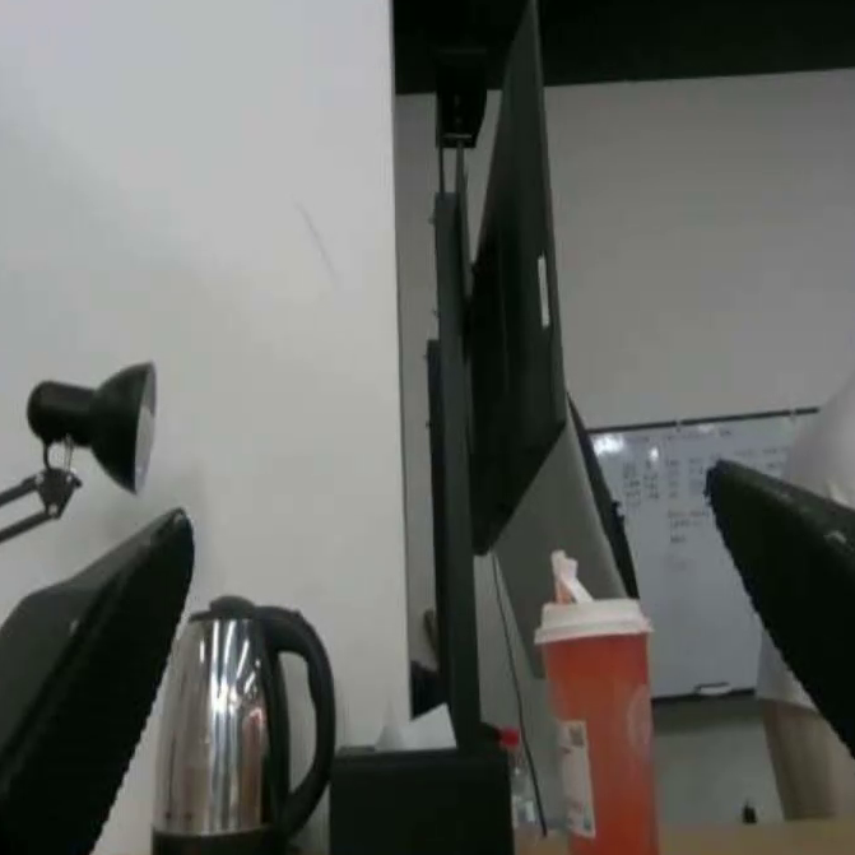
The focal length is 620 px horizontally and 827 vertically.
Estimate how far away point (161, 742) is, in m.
0.693
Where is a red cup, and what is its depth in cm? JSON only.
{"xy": [593, 642], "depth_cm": 44.6}
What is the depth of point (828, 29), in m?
3.225
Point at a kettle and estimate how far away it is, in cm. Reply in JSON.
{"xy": [227, 811], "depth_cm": 65.7}
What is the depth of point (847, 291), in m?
2.978
